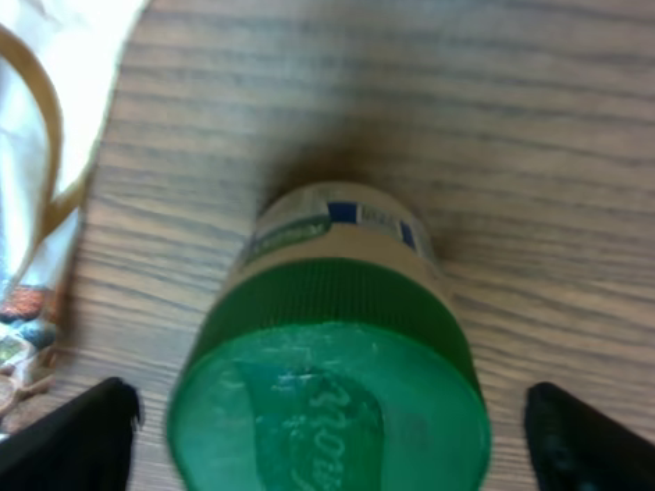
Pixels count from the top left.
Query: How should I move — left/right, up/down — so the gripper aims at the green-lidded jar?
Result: Left: 2mm, up: 11mm.
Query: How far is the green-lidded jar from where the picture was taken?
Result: 80mm.
